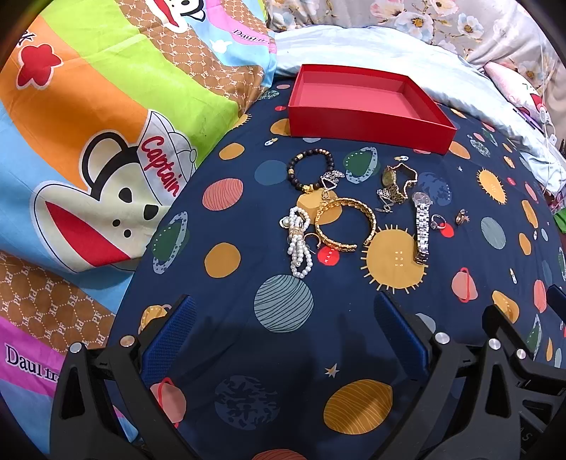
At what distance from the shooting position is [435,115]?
256 mm

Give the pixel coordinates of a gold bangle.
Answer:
(345,228)

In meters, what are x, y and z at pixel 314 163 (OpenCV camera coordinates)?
(0.038, -0.081, 0.254)

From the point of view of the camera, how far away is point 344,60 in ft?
1.336

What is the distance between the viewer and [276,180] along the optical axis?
9.56 inches

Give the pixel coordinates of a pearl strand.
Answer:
(299, 244)

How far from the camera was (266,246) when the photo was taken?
0.199 metres

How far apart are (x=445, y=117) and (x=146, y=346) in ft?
1.333

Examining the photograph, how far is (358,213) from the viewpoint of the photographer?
211 mm

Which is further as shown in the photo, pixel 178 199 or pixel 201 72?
pixel 201 72

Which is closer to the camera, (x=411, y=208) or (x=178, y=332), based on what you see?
(x=178, y=332)

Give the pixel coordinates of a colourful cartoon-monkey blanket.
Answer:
(88,142)

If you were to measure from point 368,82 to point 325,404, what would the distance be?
0.545 meters

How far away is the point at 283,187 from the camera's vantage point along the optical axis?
0.776 feet

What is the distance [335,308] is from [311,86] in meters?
0.436

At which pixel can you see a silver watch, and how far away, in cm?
(422, 226), 18.9 cm

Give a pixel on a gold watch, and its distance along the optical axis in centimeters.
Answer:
(398,182), 22.9 centimeters

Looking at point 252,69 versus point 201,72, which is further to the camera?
point 252,69

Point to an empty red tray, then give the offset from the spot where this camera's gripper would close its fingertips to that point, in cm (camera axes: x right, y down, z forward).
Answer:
[368, 124], offset (11.1, -17.3, 11.4)

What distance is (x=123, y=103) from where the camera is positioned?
15.8 centimetres

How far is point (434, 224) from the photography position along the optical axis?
19.1cm

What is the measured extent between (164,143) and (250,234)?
154 mm

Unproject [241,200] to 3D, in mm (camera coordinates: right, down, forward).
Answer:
(-46, -32, 233)
